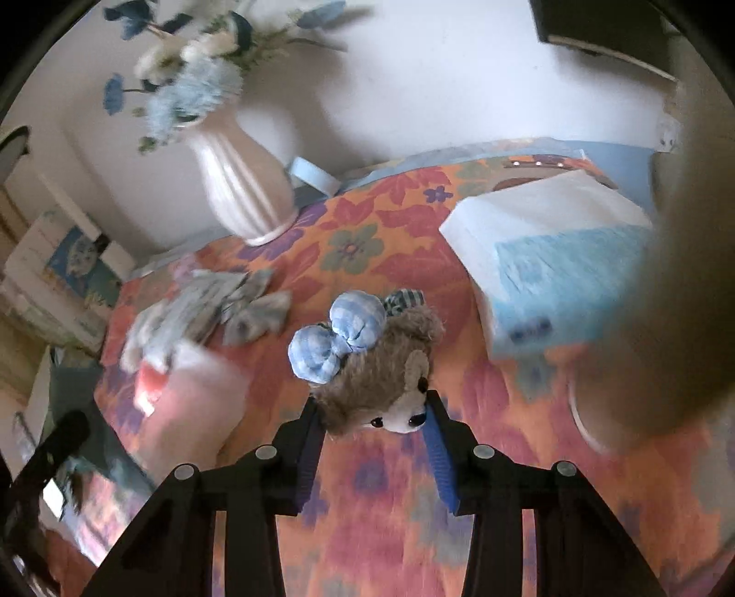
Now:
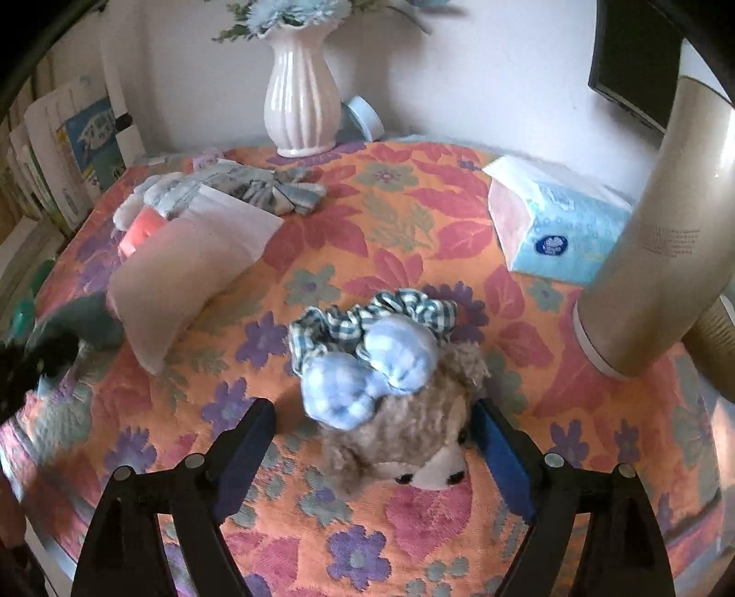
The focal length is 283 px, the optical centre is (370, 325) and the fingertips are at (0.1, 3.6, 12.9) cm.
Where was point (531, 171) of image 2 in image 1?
[494, 220]
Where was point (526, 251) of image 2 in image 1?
[500, 346]
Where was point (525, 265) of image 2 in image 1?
[505, 352]
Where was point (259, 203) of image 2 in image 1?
[233, 334]
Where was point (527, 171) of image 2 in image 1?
[489, 222]
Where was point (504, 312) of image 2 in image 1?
[482, 419]
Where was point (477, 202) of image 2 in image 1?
[451, 256]
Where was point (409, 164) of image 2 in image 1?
[372, 220]
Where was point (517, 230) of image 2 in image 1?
[488, 323]
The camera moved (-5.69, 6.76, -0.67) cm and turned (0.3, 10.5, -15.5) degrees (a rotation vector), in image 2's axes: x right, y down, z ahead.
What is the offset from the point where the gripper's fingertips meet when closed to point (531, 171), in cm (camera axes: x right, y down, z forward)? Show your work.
Match in image 1: (494, 220)
Lens distortion: too large to triangulate
Depth by eye ≈ 14.7 cm
Right of the camera ≈ 10.8 cm
Down from the camera ≈ -10.4 cm
Offset = (right, down, depth) - fingertips = (10.8, -10.4, 14.7) - (0.1, 3.6, 12.9) = (10.7, -14.0, 1.8) cm
Between the fingers? no
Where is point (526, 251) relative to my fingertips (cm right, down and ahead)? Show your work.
Match in image 1: (500, 346)
Lens distortion: too large to triangulate
Depth by eye ≈ 14.6 cm
Right of the camera ≈ 9.2 cm
Down from the camera ≈ -4.4 cm
Offset = (right, down, depth) - fingertips = (9.2, -4.4, 14.6) - (0.1, 3.6, 12.9) = (9.1, -8.0, 1.7) cm
Between the fingers? no
